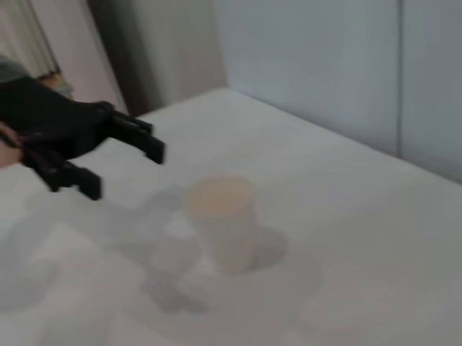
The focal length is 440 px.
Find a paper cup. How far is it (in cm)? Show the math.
Location: (219, 203)
Opposite edges: (217, 178), (225, 273)
Apparent size = √((225 − 217)² + (273 − 178)²) = 95 px
Actual size ≈ 9.8 cm
Depth = focal length × actual size / apparent size = 440 × 9.8 / 95 = 45.4 cm
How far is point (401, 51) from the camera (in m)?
0.520
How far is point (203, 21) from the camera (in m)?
1.175
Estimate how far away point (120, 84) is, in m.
2.169
